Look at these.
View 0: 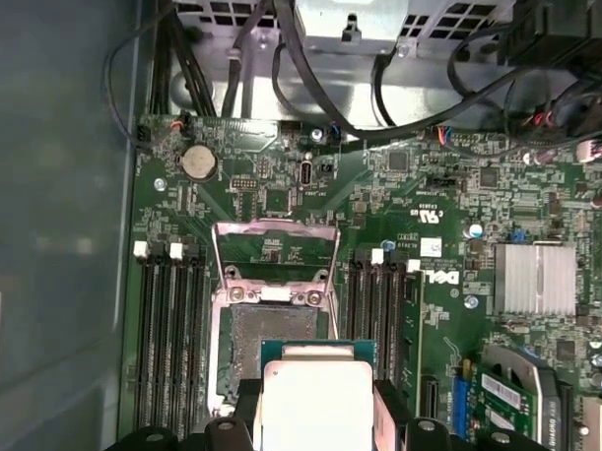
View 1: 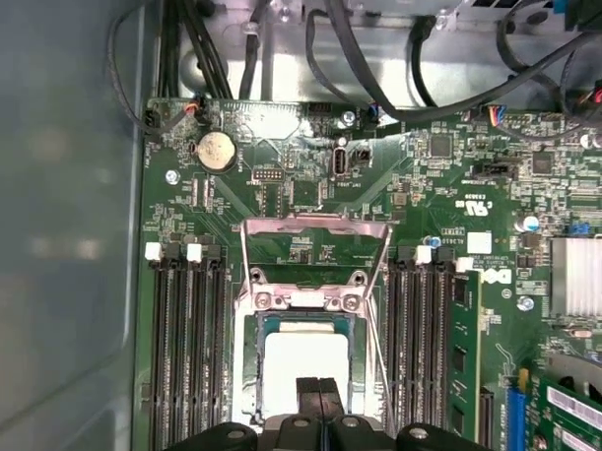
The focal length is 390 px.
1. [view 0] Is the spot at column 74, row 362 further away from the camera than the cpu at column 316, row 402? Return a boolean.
True
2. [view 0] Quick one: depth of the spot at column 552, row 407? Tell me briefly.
Depth: 17.1 cm.
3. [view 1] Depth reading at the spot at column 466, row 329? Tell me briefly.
It's 19.1 cm away.
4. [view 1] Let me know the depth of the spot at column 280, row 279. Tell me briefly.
Close to 21.0 cm.
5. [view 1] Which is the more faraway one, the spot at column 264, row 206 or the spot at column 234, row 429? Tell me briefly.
I'd go with the spot at column 264, row 206.
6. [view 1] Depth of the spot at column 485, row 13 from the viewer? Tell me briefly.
23.3 cm, roughly.
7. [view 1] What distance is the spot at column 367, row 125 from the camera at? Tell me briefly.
21.5 cm or so.
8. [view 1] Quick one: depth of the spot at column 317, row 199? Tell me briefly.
21.4 cm from the camera.
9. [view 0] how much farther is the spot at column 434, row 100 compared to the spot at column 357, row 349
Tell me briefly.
Around 10.8 cm deeper.
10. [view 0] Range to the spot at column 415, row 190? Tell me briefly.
It's 24.6 cm away.
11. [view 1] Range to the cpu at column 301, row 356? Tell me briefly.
Roughly 20.0 cm.
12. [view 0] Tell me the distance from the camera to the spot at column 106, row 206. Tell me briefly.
21.0 cm from the camera.
